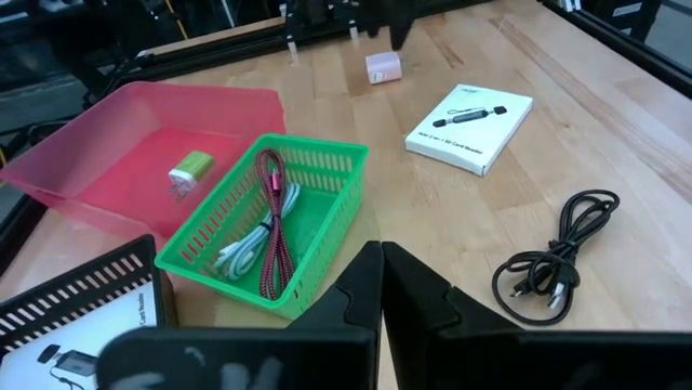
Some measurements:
Operator: How wide is the small pink cube at (383, 64), so I know how far to open the claw in m? Format: JSON
Robot: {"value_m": 0.043}
Operator: is the green basket at (325, 163) over 0.08 meters wide
Format: JSON
Robot: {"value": true}
Operator: What's the depth to the green basket at (325, 163) in m? Format: JSON
Robot: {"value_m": 0.321}
